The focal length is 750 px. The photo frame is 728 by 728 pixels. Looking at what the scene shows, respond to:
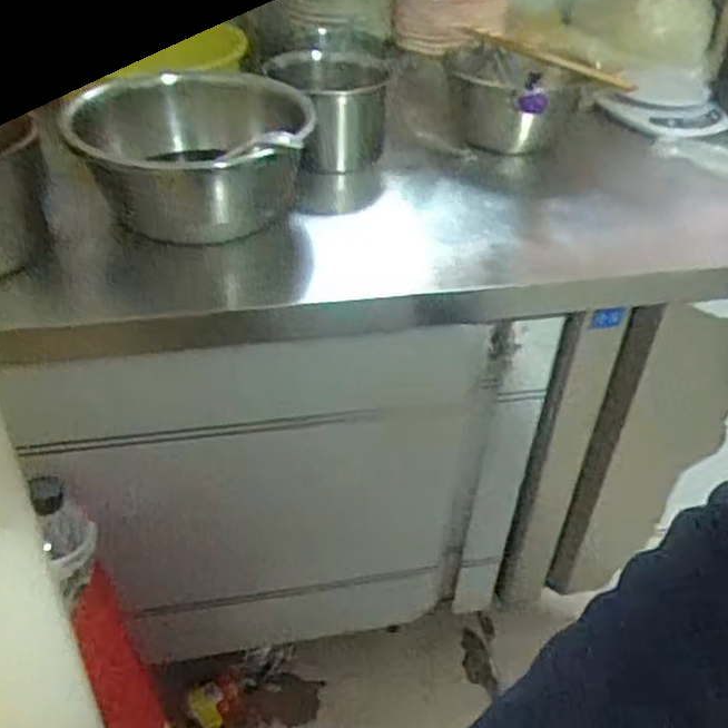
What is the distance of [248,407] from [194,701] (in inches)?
22.19

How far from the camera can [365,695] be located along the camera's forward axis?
119.2 centimetres

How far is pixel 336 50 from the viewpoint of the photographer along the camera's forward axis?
86.4cm

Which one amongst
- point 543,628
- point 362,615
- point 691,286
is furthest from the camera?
point 543,628

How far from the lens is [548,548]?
1113 mm

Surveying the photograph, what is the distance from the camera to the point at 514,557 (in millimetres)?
1102

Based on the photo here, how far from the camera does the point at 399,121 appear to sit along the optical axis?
85.5cm

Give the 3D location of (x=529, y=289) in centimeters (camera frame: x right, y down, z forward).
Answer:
(16.0, -7.2, 72.6)

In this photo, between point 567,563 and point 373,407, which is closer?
point 373,407

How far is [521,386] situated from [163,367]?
15.51 inches

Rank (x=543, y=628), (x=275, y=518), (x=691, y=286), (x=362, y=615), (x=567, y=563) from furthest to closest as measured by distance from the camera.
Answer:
(x=543, y=628) > (x=567, y=563) > (x=362, y=615) > (x=275, y=518) > (x=691, y=286)

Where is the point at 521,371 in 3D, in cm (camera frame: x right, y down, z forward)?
(17.5, 0.8, 83.3)

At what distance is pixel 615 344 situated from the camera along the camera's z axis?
2.763 ft

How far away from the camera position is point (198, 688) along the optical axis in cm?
110.1

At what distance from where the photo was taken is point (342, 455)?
0.868m

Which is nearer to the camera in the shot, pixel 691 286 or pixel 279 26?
pixel 691 286

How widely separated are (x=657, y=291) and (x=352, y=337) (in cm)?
31.6

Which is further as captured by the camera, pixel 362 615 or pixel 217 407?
pixel 362 615

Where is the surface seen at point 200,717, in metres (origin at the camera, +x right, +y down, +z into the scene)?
(-0.238, 0.516, 1.095)

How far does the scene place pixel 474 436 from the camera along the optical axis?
89.6 centimetres

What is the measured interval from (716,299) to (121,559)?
733 millimetres

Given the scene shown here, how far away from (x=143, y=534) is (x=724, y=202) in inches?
31.17

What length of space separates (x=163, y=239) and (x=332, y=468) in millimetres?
324
